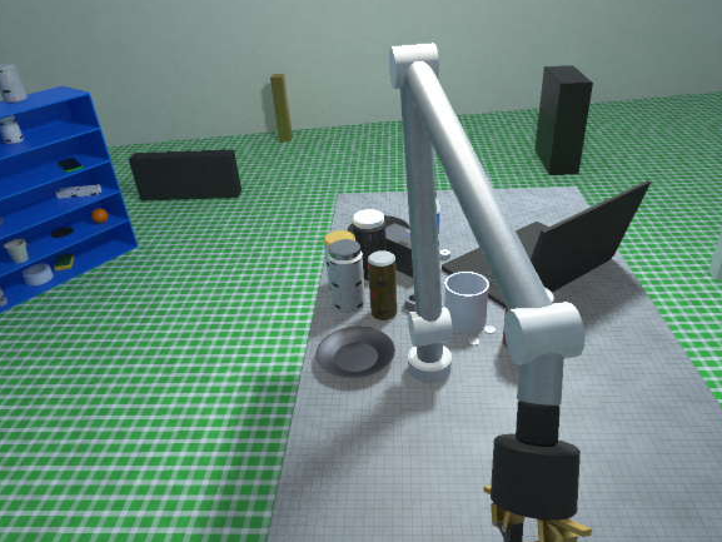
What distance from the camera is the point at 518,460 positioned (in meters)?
0.539

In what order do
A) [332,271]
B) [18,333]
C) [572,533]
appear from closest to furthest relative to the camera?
[572,533], [332,271], [18,333]

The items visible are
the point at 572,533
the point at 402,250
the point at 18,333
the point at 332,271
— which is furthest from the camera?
the point at 18,333

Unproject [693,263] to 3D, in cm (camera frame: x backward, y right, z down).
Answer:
(-242.9, 145.4, -3.3)

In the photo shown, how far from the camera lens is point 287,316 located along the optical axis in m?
2.286

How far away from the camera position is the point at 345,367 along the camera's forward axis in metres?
1.001

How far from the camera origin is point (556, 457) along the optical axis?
0.530m

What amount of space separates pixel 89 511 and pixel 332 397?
41.21 inches

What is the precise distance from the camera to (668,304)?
219.4 centimetres

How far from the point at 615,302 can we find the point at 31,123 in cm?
252.3

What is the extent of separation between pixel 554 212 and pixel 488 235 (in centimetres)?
91.5

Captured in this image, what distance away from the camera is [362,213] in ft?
3.941

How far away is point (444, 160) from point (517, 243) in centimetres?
15.4

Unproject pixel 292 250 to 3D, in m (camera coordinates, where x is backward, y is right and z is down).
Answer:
(-2.731, -0.334, -0.097)

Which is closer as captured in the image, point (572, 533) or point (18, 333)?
point (572, 533)

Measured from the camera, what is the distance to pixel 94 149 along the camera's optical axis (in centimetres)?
265.4

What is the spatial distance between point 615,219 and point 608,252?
0.115 metres

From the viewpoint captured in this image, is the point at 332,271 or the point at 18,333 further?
the point at 18,333

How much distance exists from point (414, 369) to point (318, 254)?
177.3 cm

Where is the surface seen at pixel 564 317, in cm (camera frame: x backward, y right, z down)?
(-55.9, 20.4, 4.6)

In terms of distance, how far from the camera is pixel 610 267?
1.228m

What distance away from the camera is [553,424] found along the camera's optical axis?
0.555 meters
